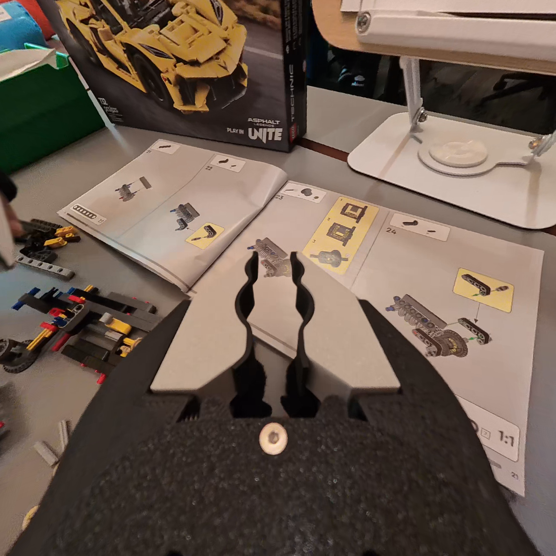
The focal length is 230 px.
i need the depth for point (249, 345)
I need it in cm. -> 7.5
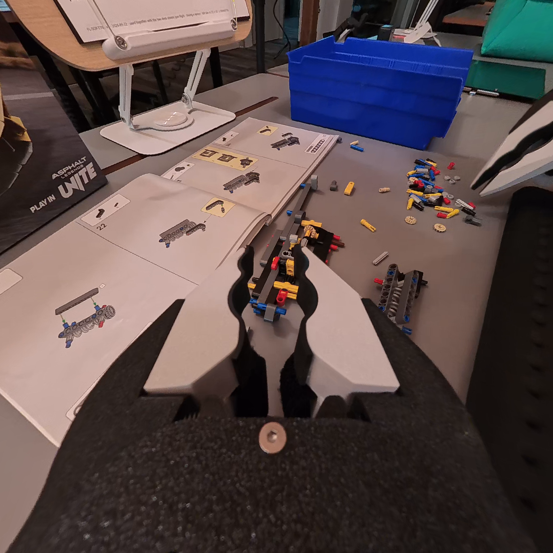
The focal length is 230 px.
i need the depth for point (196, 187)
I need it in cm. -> 32.4
